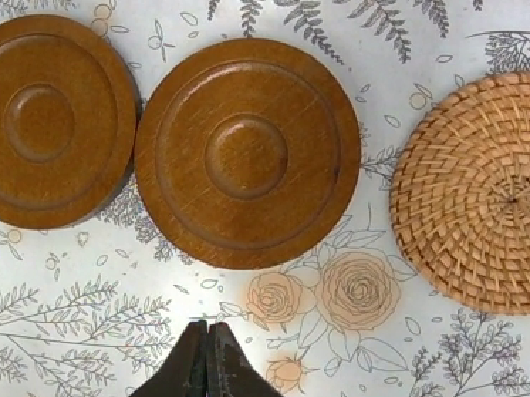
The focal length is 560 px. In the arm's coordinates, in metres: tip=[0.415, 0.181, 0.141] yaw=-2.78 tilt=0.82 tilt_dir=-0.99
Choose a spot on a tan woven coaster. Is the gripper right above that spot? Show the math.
Tan woven coaster: at (520, 198)
Going straight down, the gripper lands at: (270, 283)
Gap right in the picture ≈ 0.112 m
Gap up in the picture ≈ 0.041 m
Picture right, in the arm's axes = (cos(yaw), sin(yaw)) = (cos(-2.78), sin(-2.78)) = (-0.935, -0.354)
Picture up, in the arm's axes = (-sin(yaw), cos(yaw)) = (0.354, -0.935)
Move = gap right × picture right + gap up × picture up = 0.112 × (-0.935, -0.354) + 0.041 × (0.354, -0.935) = (-0.090, -0.078) m
Target = tip + move = (0.415, 0.181) + (-0.090, -0.078) = (0.325, 0.103) m
Length of the move = √((-0.090)² + (-0.078)²) = 0.119 m
Lined up (within 0.02 m)? 0.119 ≥ 0.02, so no
